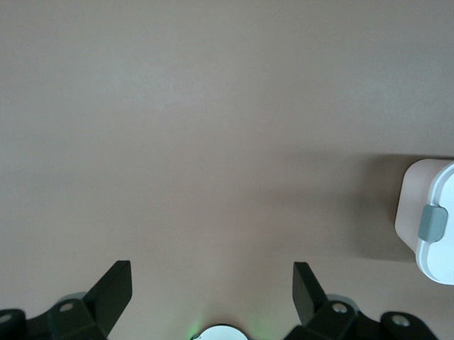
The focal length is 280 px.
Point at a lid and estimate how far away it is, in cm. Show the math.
Position in the image: (435, 244)
Edges: (434, 178), (434, 280)
Apparent size = 280 − 178 = 102 px
True size ≈ 18.8 cm
Distance = focal length × true size / apparent size = 280 × 18.8 / 102 = 51.6 cm
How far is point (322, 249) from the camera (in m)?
0.657
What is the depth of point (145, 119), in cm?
61.5
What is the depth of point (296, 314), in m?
0.698
